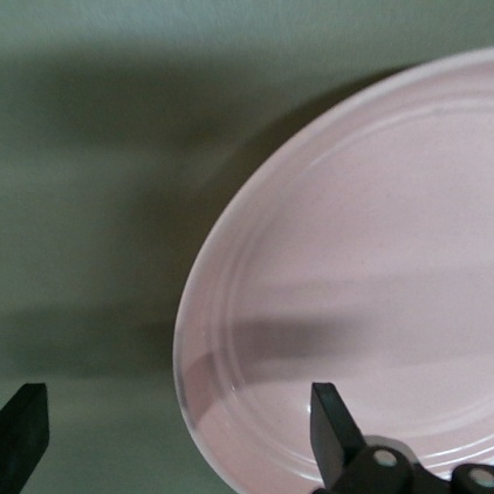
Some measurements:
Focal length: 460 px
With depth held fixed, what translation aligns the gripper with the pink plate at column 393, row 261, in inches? The move is 3.0 inches right and 1.9 inches up.
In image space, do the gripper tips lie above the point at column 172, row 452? Yes.
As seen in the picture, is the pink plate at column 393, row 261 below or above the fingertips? In the picture, the pink plate at column 393, row 261 is above the fingertips.
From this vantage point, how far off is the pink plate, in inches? It's roughly 6.4 inches from the lens.
